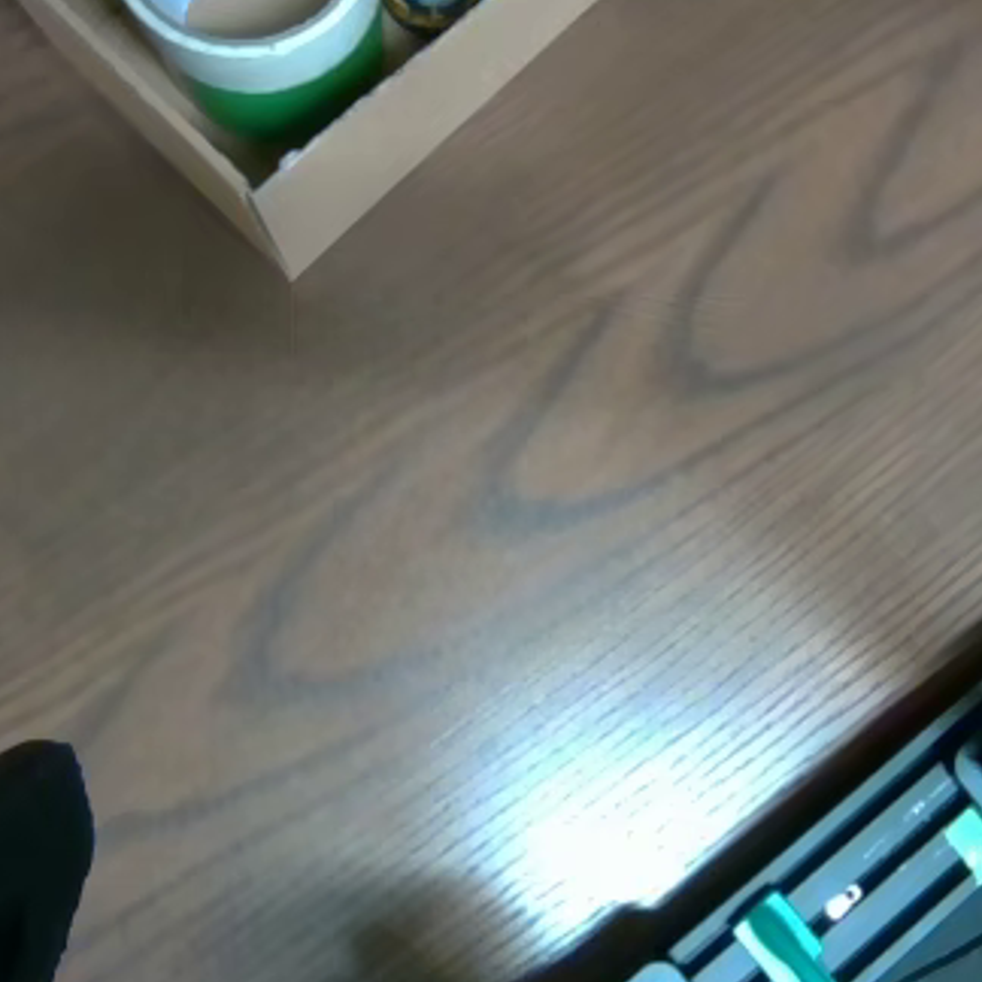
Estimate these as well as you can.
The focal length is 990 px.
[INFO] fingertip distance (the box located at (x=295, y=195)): 26.7 cm.
